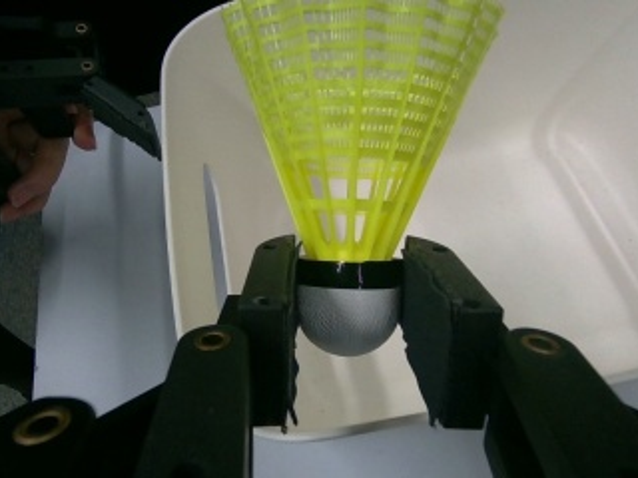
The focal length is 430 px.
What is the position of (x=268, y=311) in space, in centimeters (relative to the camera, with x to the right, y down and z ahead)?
(-0.9, 1.2, 7.3)

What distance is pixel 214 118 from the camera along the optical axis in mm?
216

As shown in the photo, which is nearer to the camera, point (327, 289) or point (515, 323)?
point (327, 289)

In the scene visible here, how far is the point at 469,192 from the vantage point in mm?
297

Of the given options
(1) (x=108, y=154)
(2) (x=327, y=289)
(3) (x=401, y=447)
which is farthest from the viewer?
(1) (x=108, y=154)

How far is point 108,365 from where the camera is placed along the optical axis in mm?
272

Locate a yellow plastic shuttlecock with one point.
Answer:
(363,128)

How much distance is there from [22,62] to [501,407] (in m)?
0.22

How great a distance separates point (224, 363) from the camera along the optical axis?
0.06 metres

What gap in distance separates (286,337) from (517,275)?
0.767ft

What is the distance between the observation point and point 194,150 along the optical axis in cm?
18.8

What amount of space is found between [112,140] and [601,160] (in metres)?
0.36

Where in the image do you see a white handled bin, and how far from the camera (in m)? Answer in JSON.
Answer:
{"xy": [603, 180], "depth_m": 0.286}

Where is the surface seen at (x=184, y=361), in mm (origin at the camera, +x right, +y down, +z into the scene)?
(-20, 18, 63)

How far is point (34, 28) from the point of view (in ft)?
0.62

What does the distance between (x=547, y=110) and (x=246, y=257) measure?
227 mm

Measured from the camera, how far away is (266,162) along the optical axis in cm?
27.2

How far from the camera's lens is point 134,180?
332 mm

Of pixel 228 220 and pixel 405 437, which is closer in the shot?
pixel 228 220
